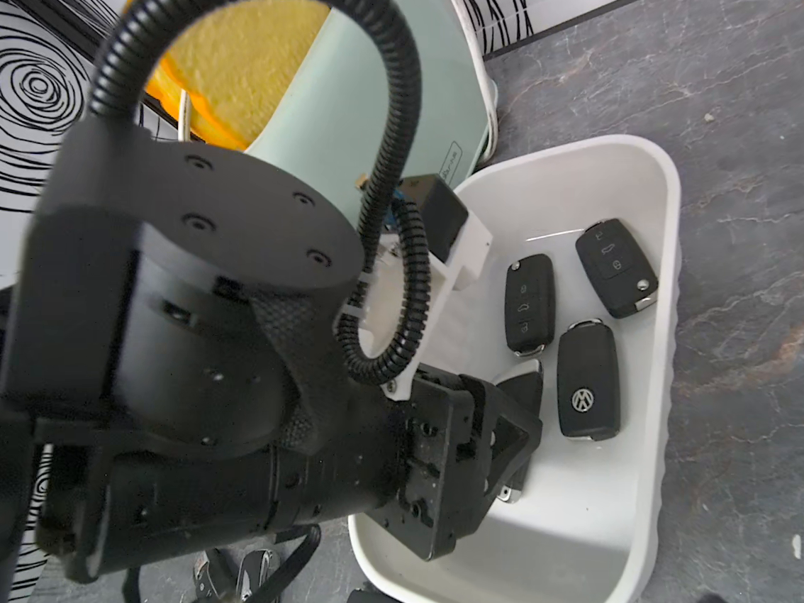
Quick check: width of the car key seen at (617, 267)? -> about 34 mm
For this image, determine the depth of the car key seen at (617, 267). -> about 287 mm
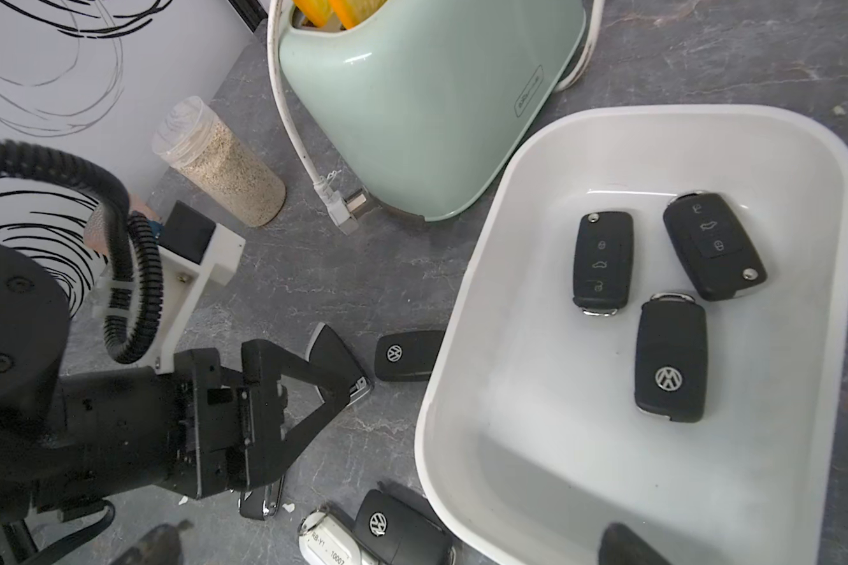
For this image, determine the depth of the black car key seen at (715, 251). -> about 246 mm
